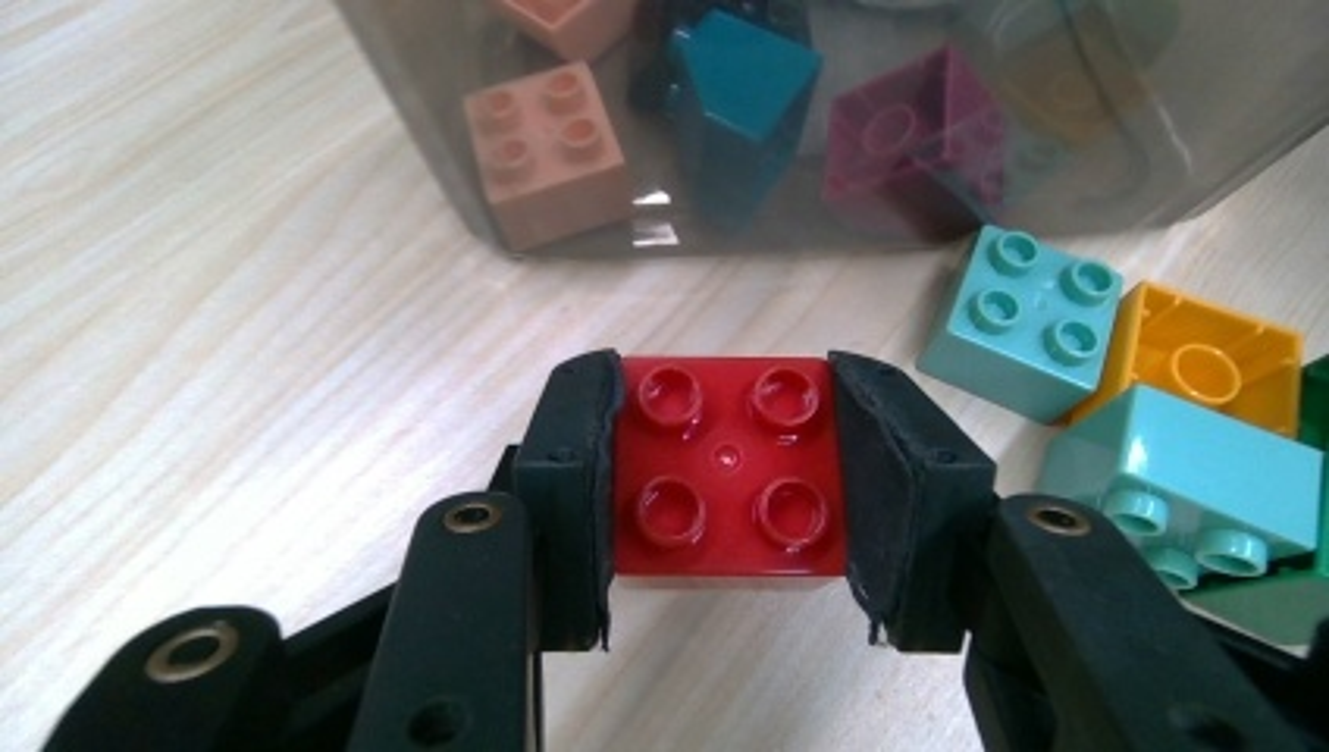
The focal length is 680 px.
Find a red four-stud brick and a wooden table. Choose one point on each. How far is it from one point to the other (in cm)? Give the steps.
Red four-stud brick: pixel (722, 471), depth ~ 9.4 cm
Wooden table: pixel (236, 314), depth ~ 16.6 cm
Offset across the image ~ 11.6 cm
Depth offset = 16.6 - 9.4 = 7.2 cm
Distance = sqrt(offset across the image**2 + depth offset**2) = sqrt(11.6**2 + 7.2**2) = 13.7 cm
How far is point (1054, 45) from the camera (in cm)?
11.2
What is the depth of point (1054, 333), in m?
0.139
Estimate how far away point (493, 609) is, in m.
0.058
